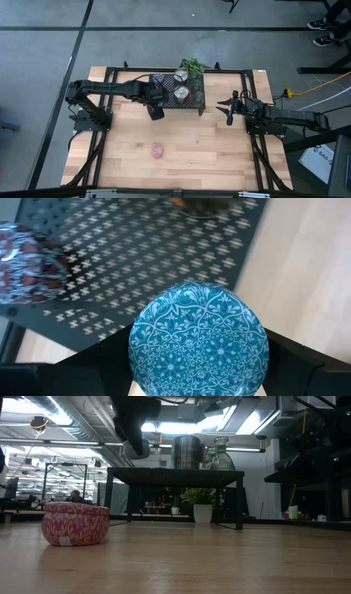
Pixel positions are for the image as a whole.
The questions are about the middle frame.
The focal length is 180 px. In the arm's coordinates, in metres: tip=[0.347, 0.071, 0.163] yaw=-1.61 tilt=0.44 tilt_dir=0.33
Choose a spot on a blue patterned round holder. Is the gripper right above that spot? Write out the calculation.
Blue patterned round holder: pixel (198, 341)
Spot straight below the gripper: (193, 330)
Gap right in the picture ≈ 0.005 m
Gap up in the picture ≈ -0.001 m
Picture right, in the arm's axes = (cos(yaw), sin(yaw)) = (cos(-1.61), sin(-1.61)) = (-0.039, -0.999)
Picture up, in the arm's axes = (-sin(yaw), cos(yaw)) = (0.999, -0.039)
Move = gap right × picture right + gap up × picture up = 0.005 × (-0.039, -0.999) + (-0.001) × (0.999, -0.039) = (-0.001, -0.005) m
Target = tip + move = (0.347, 0.071) + (-0.001, -0.005) = (0.346, 0.066) m
Length of the move = √((-0.001)² + (-0.005)²) = 0.005 m
Lined up (within 0.02 m)? 0.005 < 0.02, so yes
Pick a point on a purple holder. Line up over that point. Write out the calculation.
Purple holder: pixel (24, 263)
Spot straight below the gripper: (193, 330)
Gap right in the picture ≈ -0.125 m
Gap up in the picture ≈ 0.046 m
Picture right, in the arm's axes = (cos(yaw), sin(yaw)) = (cos(-1.61), sin(-1.61)) = (-0.039, -0.999)
Picture up, in the arm's axes = (-sin(yaw), cos(yaw)) = (0.999, -0.039)
Move = gap right × picture right + gap up × picture up = -0.125 × (-0.039, -0.999) + 0.046 × (0.999, -0.039) = (0.051, 0.123) m
Target = tip + move = (0.347, 0.071) + (0.051, 0.123) = (0.398, 0.194) m
Length of the move = √(0.051² + 0.123²) = 0.133 m
Already lined up (within 0.02 m)? 0.133 ≥ 0.02, so no
